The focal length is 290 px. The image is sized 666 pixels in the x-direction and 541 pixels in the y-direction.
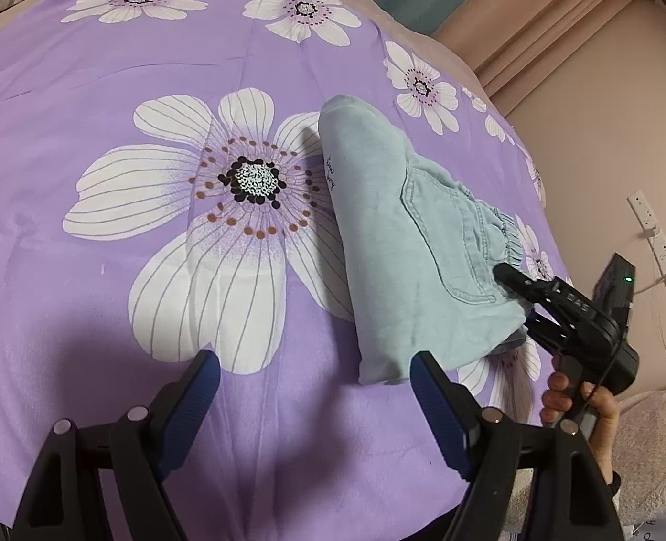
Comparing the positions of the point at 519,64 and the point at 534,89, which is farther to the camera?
the point at 534,89

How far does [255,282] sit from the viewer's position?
0.502 ft

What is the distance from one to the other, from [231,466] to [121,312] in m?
0.09

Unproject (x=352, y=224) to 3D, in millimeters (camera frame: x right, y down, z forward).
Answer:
(11, -27, 170)

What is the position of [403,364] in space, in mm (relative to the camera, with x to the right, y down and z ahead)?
(33, 43, 128)

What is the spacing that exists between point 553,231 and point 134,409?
5.149 ft

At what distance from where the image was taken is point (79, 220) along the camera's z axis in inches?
4.36

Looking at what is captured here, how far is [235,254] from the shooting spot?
0.511 feet

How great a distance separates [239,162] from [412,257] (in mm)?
135

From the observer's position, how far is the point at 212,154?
18.2cm

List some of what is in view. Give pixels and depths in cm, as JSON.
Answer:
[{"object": "purple bedspread", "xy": [79, 324], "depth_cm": 9.2}]

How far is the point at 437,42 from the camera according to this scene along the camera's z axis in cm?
99.2

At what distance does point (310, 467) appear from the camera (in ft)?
0.40

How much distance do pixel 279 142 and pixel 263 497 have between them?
0.25 m

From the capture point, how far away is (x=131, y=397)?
0.09m

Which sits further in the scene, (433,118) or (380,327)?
(433,118)

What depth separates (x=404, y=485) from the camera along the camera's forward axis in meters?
0.14

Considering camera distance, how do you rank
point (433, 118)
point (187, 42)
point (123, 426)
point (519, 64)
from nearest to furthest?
point (123, 426) < point (187, 42) < point (433, 118) < point (519, 64)
